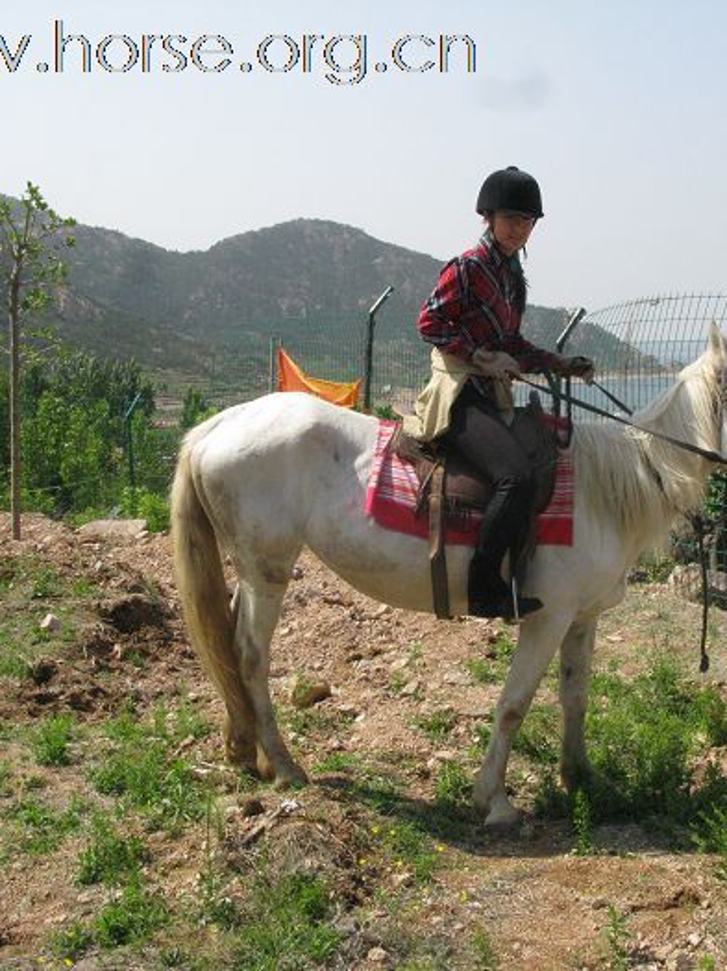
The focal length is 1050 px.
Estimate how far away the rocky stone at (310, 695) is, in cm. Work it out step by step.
Opposite edges: (290, 693), (331, 693)
Real size ≈ 26.7 cm
Size in the image = 331 - 290 = 41 px
Distance = focal length × real size / size in the image = 1050 × 26.7 / 41 = 683.8 cm
